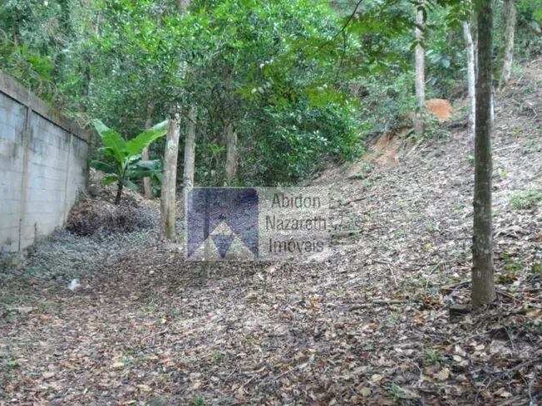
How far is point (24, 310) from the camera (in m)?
5.273
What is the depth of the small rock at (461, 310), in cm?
345.9
